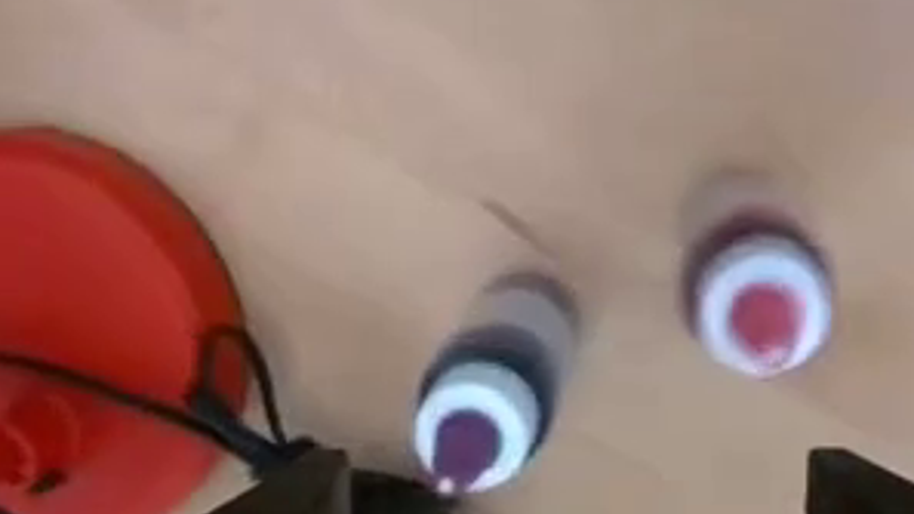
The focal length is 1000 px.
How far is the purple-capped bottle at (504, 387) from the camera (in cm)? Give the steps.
Real size ≈ 3.3 cm
Edges: (436, 363), (555, 405)
Size in the image = √((555 − 436)² + (405 − 363)²) = 126 px
Depth = focal length × real size ÷ size in the image = 1000 × 3.3 ÷ 126 = 26.2 cm
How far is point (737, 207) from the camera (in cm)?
30.3
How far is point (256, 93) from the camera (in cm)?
31.9
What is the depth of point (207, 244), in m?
0.331
